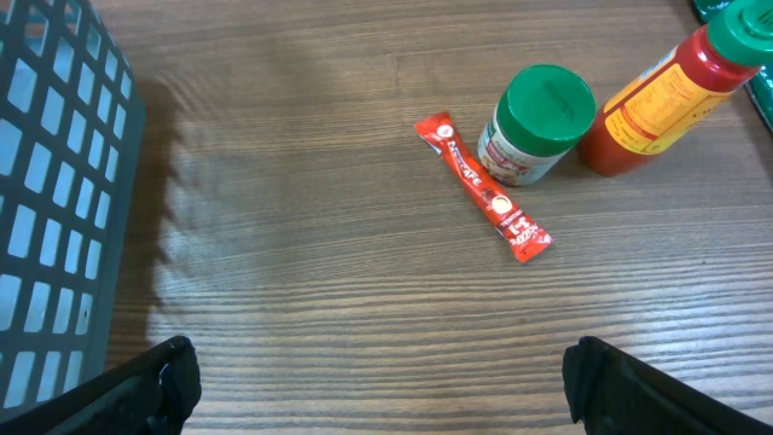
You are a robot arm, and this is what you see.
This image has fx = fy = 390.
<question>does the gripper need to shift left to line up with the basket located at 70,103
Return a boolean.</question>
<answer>True</answer>
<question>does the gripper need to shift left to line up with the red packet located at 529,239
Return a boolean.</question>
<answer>False</answer>
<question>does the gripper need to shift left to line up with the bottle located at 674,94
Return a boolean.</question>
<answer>False</answer>
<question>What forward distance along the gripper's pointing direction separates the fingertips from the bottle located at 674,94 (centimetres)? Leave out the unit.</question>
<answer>20.0</answer>
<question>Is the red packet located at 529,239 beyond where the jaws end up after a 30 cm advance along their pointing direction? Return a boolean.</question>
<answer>False</answer>
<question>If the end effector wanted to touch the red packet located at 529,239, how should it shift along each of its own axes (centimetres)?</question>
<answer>right 11.8, down 8.6, forward 21.3</answer>
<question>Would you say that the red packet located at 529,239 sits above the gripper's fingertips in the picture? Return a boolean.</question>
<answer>True</answer>
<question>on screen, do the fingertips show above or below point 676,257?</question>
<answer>Below</answer>
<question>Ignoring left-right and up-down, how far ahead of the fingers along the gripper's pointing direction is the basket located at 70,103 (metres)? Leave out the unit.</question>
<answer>0.177</answer>
